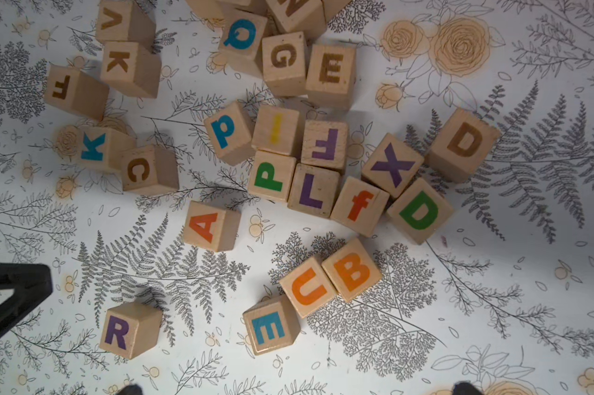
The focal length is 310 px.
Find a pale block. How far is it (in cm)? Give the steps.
Location: (352, 270)
Endpoints: (333, 283), (370, 256)
Apparent size = sqrt((370 - 333)^2 + (283 - 256)^2) = 46 px
Actual size ≈ 2.9 cm
Depth = focal length * actual size / apparent size = 310 * 2.9 / 46 = 19.5 cm
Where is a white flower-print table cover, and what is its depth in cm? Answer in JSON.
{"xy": [563, 299], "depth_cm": 20.6}
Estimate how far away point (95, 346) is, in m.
0.274
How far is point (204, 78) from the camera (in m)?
0.261
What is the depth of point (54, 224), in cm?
28.6
